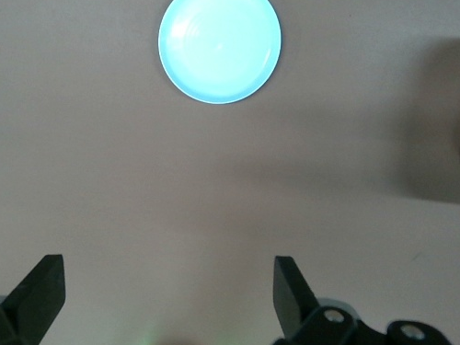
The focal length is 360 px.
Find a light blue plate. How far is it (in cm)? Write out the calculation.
Pixel: (220, 28)
Edges: (158, 40), (281, 40)
Span in pixels = 281 - 158 = 123 px
Real span ≈ 18.6 cm
Depth = focal length × real span / span in pixels = 360 × 18.6 / 123 = 54.4 cm
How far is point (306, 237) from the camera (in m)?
0.618
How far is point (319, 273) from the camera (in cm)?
63.1
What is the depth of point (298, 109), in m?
0.570
